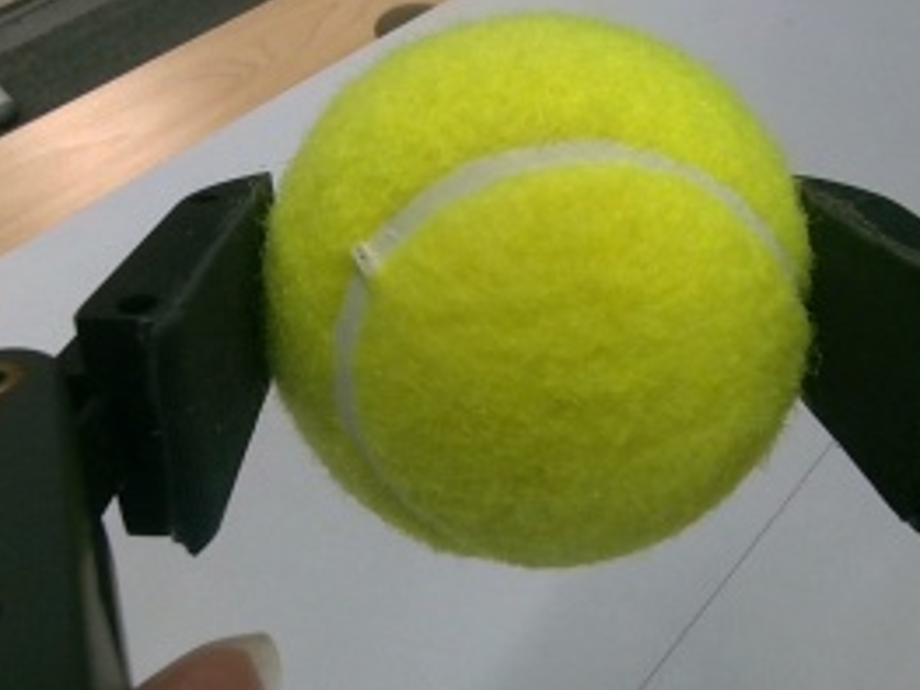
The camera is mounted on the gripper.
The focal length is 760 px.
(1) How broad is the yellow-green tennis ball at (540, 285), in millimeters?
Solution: 67 mm
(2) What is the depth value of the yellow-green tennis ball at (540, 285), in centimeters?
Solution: 7.9 cm
